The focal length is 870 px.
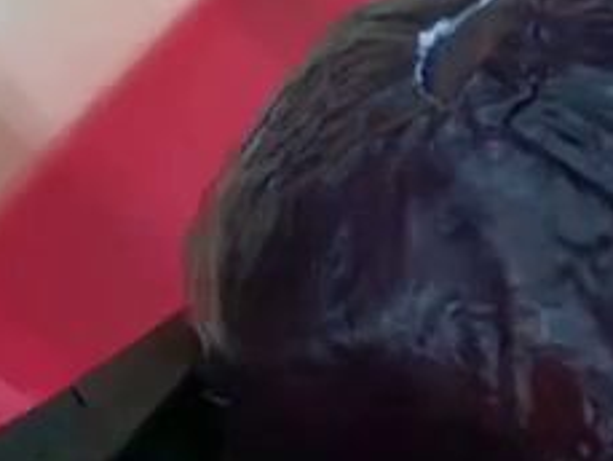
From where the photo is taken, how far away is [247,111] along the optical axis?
0.693 ft

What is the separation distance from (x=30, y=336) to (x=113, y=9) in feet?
0.27

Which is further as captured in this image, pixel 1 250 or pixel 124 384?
pixel 1 250

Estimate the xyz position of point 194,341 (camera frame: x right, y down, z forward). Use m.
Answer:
(-0.010, 0.010, 0.087)

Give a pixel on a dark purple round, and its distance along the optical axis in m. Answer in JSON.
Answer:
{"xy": [544, 301], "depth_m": 0.066}

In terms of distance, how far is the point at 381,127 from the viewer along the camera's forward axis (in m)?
0.07

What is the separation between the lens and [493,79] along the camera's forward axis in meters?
0.07

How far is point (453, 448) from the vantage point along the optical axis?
0.07 meters

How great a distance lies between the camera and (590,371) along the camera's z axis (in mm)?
65

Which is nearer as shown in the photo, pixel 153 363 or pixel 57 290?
pixel 153 363

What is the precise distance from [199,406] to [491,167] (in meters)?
0.03

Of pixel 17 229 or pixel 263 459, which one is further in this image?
pixel 17 229

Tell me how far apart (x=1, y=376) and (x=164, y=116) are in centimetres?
7.7

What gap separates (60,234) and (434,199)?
162 millimetres

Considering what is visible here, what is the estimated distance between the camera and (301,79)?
0.09 metres

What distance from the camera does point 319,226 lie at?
73mm

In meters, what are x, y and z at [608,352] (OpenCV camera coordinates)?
(0.023, 0.009, 0.065)

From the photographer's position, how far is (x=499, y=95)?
0.232ft
